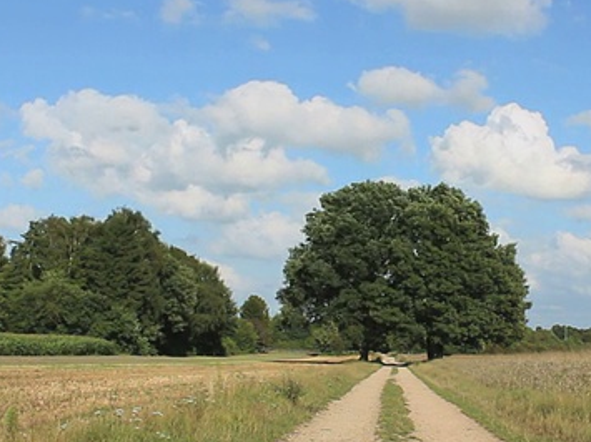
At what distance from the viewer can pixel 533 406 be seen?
796 inches

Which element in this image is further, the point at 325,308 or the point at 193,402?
the point at 325,308

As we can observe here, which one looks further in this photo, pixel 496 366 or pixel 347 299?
pixel 347 299

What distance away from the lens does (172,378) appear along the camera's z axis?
37.4 meters

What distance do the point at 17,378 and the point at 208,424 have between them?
76.3 feet

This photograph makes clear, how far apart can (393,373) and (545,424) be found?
43.6 meters

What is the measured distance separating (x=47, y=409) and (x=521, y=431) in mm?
10864

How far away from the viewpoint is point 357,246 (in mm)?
69681

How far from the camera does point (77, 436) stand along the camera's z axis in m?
11.2

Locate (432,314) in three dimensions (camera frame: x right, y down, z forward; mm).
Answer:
(12098, 8362, 68123)

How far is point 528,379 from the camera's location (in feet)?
89.6

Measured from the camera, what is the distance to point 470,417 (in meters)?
21.2

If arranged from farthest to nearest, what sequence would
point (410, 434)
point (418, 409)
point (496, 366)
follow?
point (496, 366)
point (418, 409)
point (410, 434)

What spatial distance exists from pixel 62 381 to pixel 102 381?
5.00 ft

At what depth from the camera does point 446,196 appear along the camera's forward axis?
240 ft

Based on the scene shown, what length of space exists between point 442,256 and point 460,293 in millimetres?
3673

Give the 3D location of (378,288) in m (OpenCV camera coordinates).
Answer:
(7.34, 5.95, 68.09)

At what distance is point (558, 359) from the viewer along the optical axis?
1165 inches

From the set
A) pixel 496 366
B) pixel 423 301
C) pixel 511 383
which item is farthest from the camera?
pixel 423 301

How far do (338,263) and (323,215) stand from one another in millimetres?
5039

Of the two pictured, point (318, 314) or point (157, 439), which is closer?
point (157, 439)

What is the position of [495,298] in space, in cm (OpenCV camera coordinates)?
(1812, 706, 6922)

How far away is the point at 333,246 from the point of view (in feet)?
230
